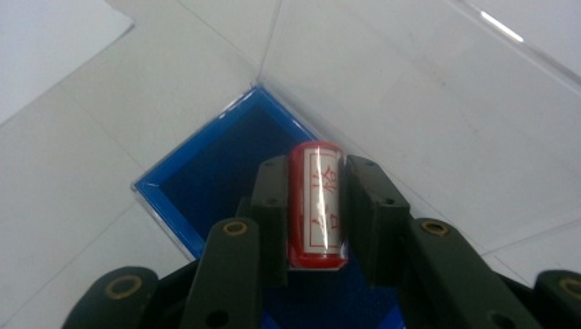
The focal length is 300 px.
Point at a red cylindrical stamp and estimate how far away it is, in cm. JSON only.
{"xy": [317, 251], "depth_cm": 8.4}
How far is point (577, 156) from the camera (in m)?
0.173
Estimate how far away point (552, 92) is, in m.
0.186
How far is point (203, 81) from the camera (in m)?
0.182
